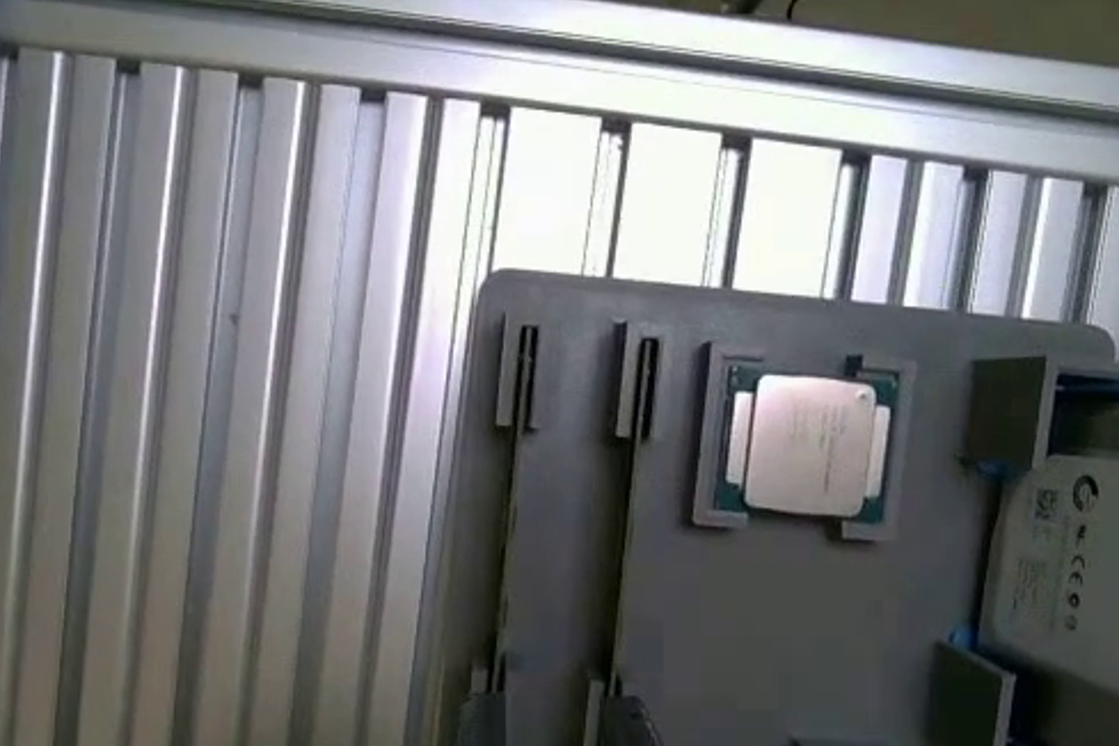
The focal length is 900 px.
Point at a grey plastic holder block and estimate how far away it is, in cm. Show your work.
Location: (779, 630)
Edge pixels: (441, 558), (974, 610)
Apparent span = √((974 − 441)² + (610 − 558)²) = 536 px
Real span ≈ 17.6 cm
Depth = focal length × real span ÷ apparent span = 900 × 17.6 ÷ 536 = 29.6 cm
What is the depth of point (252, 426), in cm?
29.7
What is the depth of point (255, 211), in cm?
29.4
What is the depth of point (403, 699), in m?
0.302
